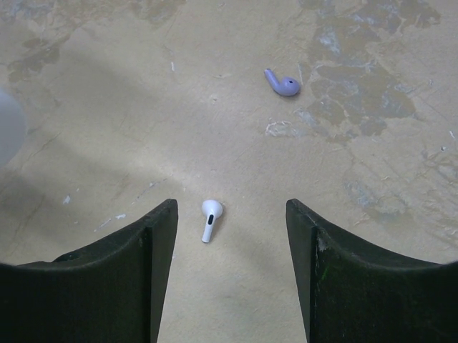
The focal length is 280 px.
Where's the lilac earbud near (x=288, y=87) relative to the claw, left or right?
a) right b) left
a

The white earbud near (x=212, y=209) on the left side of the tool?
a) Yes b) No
a

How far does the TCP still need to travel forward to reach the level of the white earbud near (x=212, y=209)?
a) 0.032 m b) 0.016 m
a

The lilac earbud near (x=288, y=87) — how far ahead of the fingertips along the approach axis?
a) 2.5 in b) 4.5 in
b

